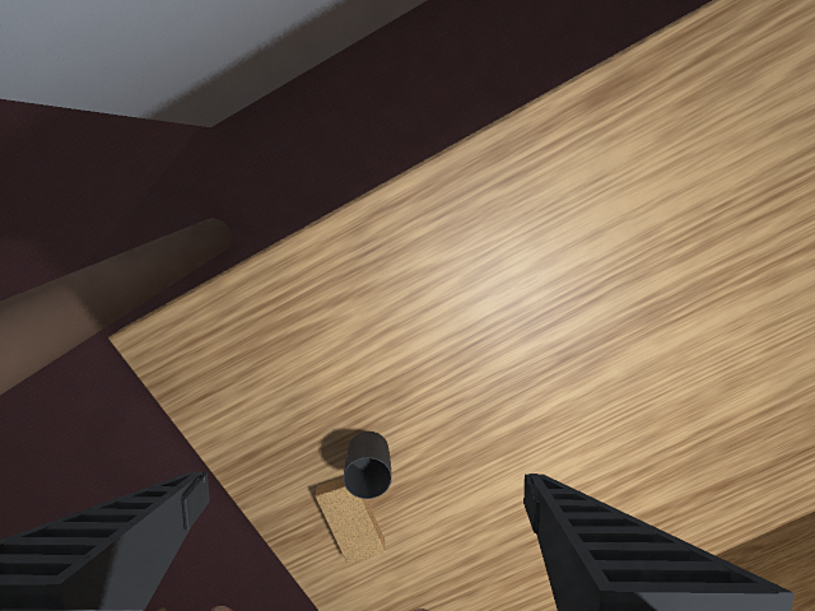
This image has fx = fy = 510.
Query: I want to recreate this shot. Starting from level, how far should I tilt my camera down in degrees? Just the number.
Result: 73
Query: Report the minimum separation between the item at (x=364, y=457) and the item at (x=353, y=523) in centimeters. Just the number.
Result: 1.0
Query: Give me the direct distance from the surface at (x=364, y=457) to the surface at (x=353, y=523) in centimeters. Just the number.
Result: 11.1
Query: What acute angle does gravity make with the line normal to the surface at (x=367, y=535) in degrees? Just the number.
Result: 1
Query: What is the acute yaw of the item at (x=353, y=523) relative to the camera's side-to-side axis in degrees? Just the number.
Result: 71
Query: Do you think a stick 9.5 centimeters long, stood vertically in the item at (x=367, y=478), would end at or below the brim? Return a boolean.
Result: False
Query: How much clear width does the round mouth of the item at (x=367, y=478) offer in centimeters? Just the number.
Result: 4.6
